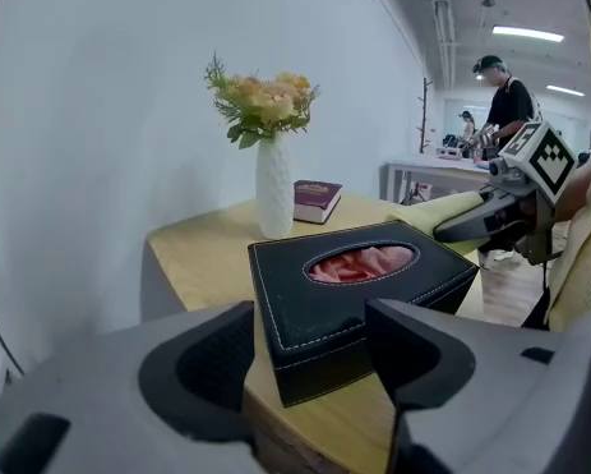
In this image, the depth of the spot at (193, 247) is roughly thirty-six centimetres.
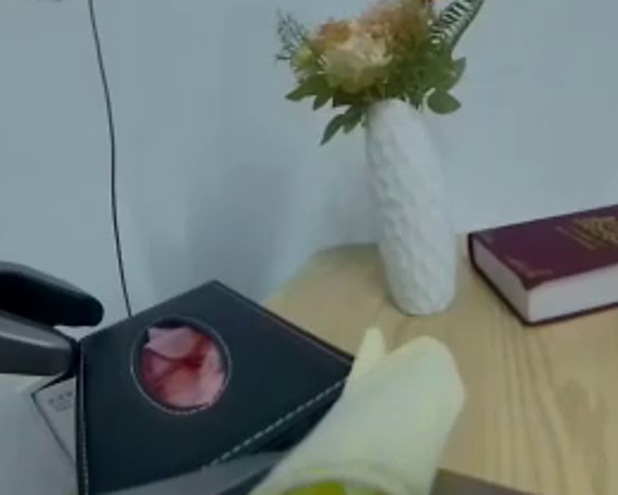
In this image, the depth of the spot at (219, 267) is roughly seventy-nine centimetres.
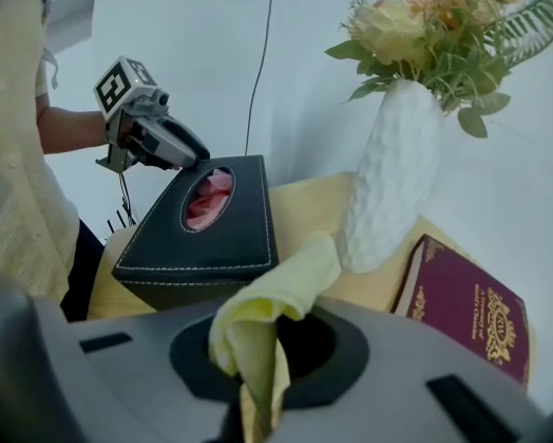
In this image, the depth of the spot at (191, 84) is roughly forty-one centimetres.
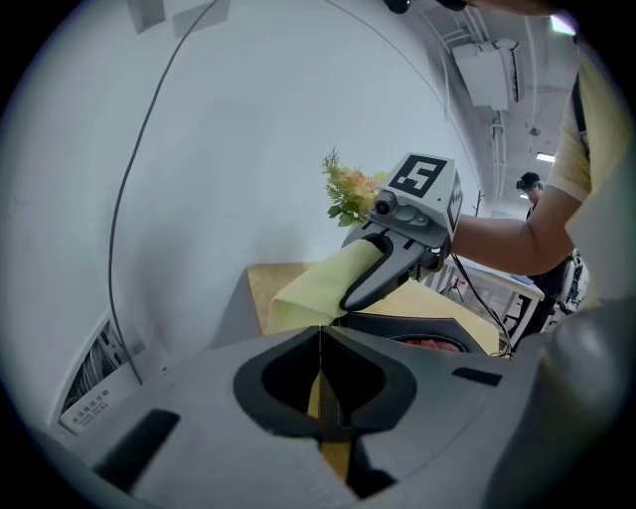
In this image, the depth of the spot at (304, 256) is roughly fifty-four centimetres.
